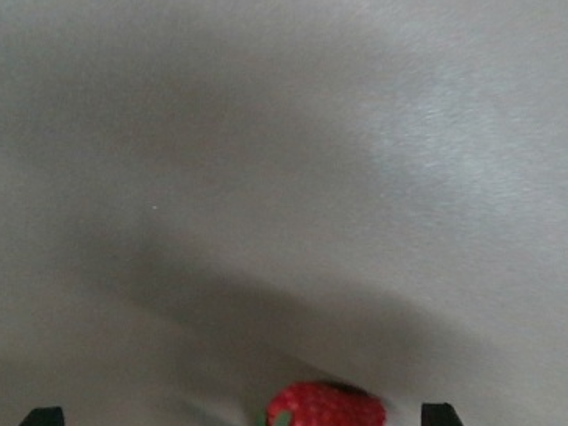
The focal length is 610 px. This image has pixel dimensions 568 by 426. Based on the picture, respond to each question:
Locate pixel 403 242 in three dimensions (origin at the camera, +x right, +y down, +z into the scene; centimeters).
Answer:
(3.3, 0.8, 16.5)

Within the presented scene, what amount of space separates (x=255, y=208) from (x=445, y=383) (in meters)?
0.07

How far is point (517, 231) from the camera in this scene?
0.16 metres

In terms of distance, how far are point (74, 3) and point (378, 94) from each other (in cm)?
8.2

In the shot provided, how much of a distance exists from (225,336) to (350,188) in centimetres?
5.4

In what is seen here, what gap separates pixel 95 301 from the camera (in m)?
0.17

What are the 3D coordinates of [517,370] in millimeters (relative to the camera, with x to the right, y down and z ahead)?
(66, 45, 171)

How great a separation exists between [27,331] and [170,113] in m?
0.07

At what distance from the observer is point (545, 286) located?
16.7cm

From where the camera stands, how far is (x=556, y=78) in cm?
15.7

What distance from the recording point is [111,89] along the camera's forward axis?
0.519 feet

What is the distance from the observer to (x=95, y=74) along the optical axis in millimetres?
158

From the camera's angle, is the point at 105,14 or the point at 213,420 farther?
the point at 213,420

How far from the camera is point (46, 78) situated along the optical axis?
158 mm

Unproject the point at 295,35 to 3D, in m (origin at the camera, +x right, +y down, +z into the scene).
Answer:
(0.003, -0.046, 0.155)

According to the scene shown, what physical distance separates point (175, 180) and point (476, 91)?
83mm

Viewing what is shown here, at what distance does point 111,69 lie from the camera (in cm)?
15.7

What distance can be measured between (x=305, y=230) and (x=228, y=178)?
2.5 cm

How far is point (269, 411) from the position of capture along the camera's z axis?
16.2 cm
